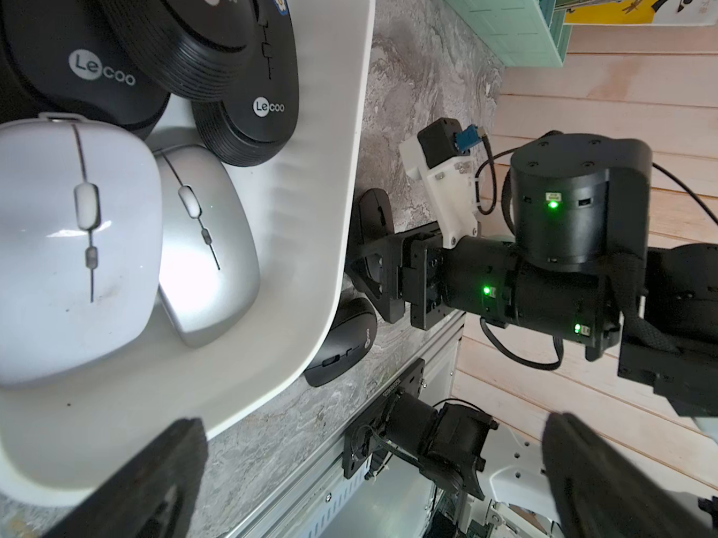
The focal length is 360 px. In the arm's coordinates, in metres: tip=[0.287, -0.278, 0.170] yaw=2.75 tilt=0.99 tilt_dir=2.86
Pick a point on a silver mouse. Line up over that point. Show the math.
Silver mouse: pixel (209, 275)
Where the gripper would land: (149, 293)
Error right in the picture ≈ 0.035 m
Error up in the picture ≈ -0.012 m (measured parallel to the ground, though from here the point appears above the landing spot)
Picture right, in the arm's axes = (cos(yaw), sin(yaw)) = (cos(2.75), sin(2.75)) = (-0.924, 0.382)
Picture up, in the arm's axes = (-sin(yaw), cos(yaw)) = (-0.382, -0.924)
Move = error right * picture right + error up * picture up = 0.035 * (-0.924, 0.382) + (-0.012) * (-0.382, -0.924) = (-0.028, 0.024) m
Goal = tip + move = (0.287, -0.278) + (-0.028, 0.024) = (0.259, -0.254) m
Distance to move = sqrt((-0.028)^2 + 0.024^2) = 0.037 m
Already lined up (within 0.02 m)? 0.037 >= 0.02, so no
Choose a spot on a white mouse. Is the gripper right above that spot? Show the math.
White mouse: pixel (67, 175)
Where the gripper would land: (149, 293)
Error right in the picture ≈ -0.018 m
Error up in the picture ≈ 0.053 m
Picture right, in the arm's axes = (cos(yaw), sin(yaw)) = (cos(2.75), sin(2.75)) = (-0.924, 0.382)
Picture up, in the arm's axes = (-sin(yaw), cos(yaw)) = (-0.382, -0.924)
Move = error right * picture right + error up * picture up = -0.018 * (-0.924, 0.382) + 0.053 * (-0.382, -0.924) = (-0.004, -0.056) m
Goal = tip + move = (0.287, -0.278) + (-0.004, -0.056) = (0.283, -0.334) m
Distance to move = sqrt((-0.004)^2 + (-0.056)^2) = 0.056 m
Lined up (within 0.02 m)? 0.056 >= 0.02, so no
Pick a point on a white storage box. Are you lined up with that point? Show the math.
White storage box: pixel (52, 436)
Where the gripper would land: (149, 293)
Error right in the picture ≈ -0.043 m
Error up in the picture ≈ -0.032 m
Picture right, in the arm's axes = (cos(yaw), sin(yaw)) = (cos(2.75), sin(2.75)) = (-0.924, 0.382)
Picture up, in the arm's axes = (-sin(yaw), cos(yaw)) = (-0.382, -0.924)
Move = error right * picture right + error up * picture up = -0.043 * (-0.924, 0.382) + (-0.032) * (-0.382, -0.924) = (0.052, 0.013) m
Goal = tip + move = (0.287, -0.278) + (0.052, 0.013) = (0.339, -0.265) m
Distance to move = sqrt(0.052^2 + 0.013^2) = 0.054 m
Lined up (within 0.02 m)? 0.054 >= 0.02, so no
